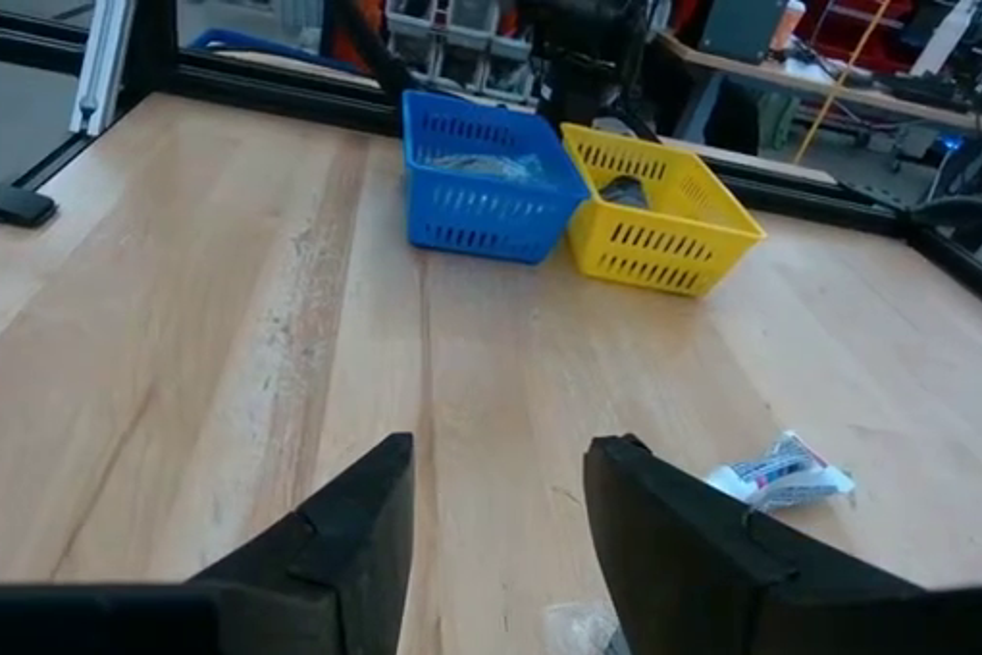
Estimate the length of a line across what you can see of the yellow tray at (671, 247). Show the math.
Physical size ≈ 10.9 cm
Edges: (585, 201), (760, 240)
Apparent size = √((760 − 585)² + (240 − 201)²) = 179 px
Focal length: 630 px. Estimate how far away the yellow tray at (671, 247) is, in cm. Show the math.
Depth = focal length × physical size / apparent size = 630 × 10.9 / 179 = 38.4 cm
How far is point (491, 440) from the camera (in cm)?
27.5
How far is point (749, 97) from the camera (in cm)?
208.5
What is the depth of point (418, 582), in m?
0.212
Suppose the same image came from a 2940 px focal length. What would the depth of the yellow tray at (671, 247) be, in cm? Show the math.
Depth = focal length × physical size / apparent size = 2940 × 10.9 / 179 = 179.0 cm
